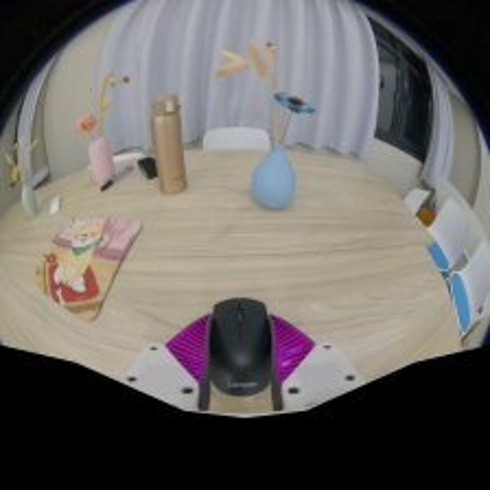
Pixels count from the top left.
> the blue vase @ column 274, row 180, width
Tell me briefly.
Just about 74 millimeters.
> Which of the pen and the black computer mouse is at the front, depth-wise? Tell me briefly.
The black computer mouse is nearer the lens.
